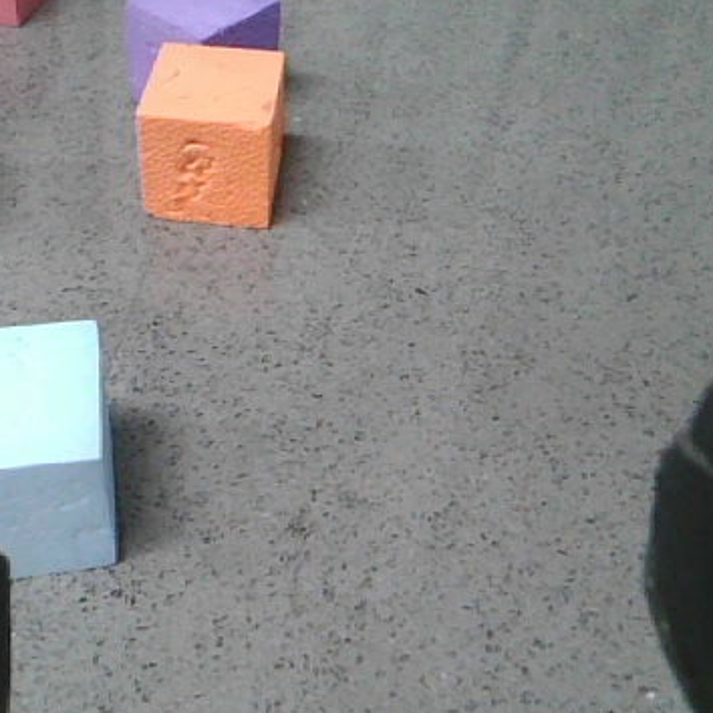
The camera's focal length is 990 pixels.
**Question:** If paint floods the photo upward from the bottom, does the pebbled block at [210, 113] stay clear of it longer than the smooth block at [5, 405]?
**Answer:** yes

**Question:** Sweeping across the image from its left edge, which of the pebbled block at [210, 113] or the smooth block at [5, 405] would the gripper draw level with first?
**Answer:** the smooth block

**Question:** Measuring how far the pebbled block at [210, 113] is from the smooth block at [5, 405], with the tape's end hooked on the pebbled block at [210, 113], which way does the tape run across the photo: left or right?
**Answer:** left

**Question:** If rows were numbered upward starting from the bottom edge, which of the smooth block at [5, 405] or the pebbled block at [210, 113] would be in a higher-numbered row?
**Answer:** the pebbled block

